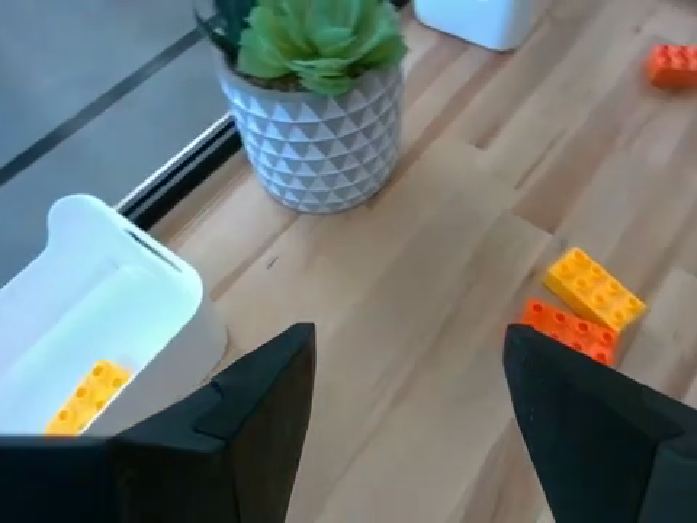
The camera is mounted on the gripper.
How far must the end effector travel sideways and vertically to aim directly at the yellow-orange block seen at column 89, row 395? A rough figure will do. Spell it out.

Left one hundred ninety-six millimetres, down one hundred twenty-seven millimetres

Along the gripper's forward direction, how far do the fingertips have left to the yellow-orange block seen at column 89, row 395? A rough figure will do. Spell it out.

One hundred fifty-nine millimetres

